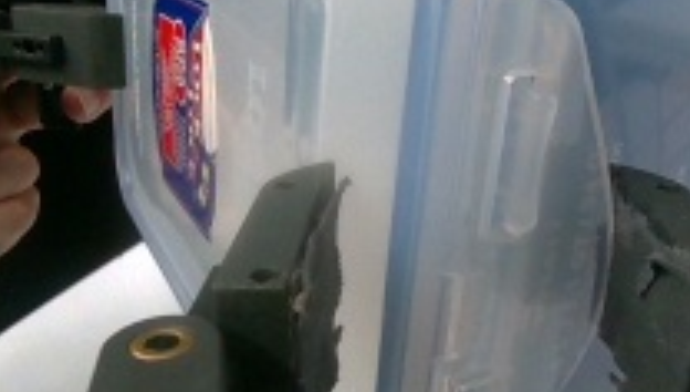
The spot at pixel (565, 300) — depth, in millimetres? Roughly is fine. Tell me briefly.
Answer:
About 96 mm from the camera.
What is the direct line distance between the spot at pixel (456, 41) and the spot at pixel (608, 58), in millimetres? Roughly is fine. Answer in a sentence.
Answer:
I get 32 mm.
Tell me the distance from the viewpoint to the spot at pixel (399, 207). Use millimetres. Roughly is fine. Answer in a sentence.
Answer:
It's roughly 87 mm from the lens.
Distance of the spot at pixel (608, 58) from the lens, in millimetres? Roughly is fine. Answer in a sentence.
Answer:
The depth is 98 mm.
